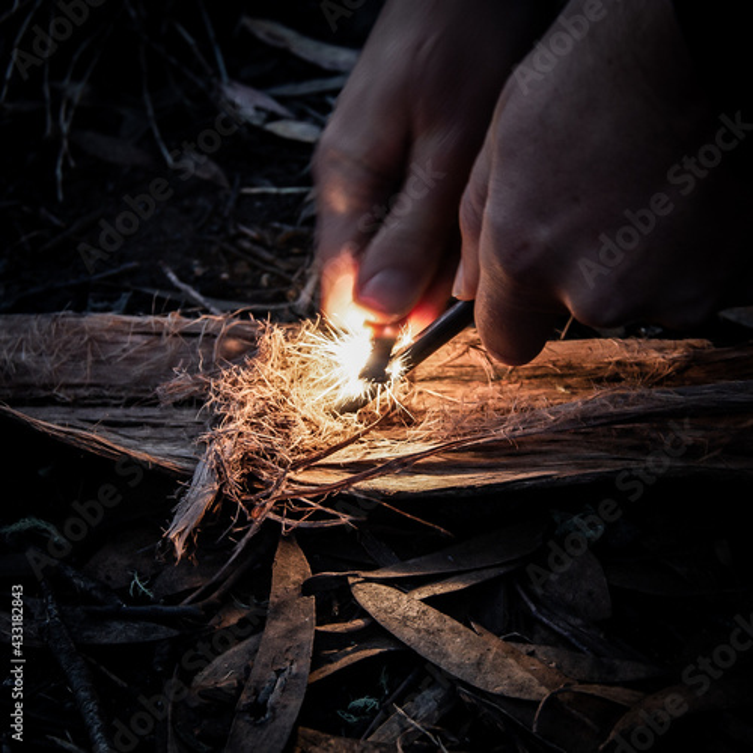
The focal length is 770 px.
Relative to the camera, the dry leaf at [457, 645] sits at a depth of 225 mm.
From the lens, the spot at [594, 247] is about 180 mm away.
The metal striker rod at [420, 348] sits 255 mm from the camera.
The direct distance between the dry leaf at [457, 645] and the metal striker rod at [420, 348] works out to 94 mm.
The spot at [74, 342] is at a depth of 291 mm.
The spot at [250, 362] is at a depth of 281 mm.
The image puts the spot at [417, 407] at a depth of 275 mm.
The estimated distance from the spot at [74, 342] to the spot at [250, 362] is 70 mm.
